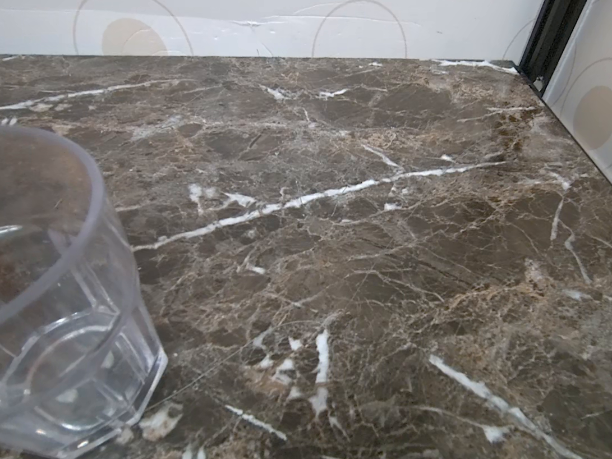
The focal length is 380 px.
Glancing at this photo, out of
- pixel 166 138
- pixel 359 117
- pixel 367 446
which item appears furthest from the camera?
pixel 359 117

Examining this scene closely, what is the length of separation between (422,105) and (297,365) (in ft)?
0.81

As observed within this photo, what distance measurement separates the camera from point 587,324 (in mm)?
183

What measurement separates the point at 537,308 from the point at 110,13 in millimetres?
431

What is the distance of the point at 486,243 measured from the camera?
0.734ft

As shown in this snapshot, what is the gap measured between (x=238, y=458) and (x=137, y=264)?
11.5cm

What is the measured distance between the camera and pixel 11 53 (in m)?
0.42

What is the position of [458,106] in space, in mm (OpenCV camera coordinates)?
(138, -101, 330)

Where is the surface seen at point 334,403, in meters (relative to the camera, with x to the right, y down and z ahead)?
(0.013, 0.074, 0.164)

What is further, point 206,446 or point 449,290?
point 449,290

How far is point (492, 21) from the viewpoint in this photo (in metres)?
0.40

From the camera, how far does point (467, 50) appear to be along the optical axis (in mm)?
420

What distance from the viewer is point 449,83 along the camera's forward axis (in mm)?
355

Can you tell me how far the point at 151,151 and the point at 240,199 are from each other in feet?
0.26

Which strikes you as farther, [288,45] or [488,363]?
[288,45]

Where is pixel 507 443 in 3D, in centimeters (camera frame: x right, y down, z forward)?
(8.9, 8.9, 14.7)

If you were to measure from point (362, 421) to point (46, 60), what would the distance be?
380 millimetres

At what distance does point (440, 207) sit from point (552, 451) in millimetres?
147

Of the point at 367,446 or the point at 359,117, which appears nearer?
the point at 367,446

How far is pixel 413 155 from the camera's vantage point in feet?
0.93

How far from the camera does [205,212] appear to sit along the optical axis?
0.24 m

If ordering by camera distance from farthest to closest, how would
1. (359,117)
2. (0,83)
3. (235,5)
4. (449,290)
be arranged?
(235,5) > (0,83) > (359,117) > (449,290)

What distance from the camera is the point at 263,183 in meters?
0.26
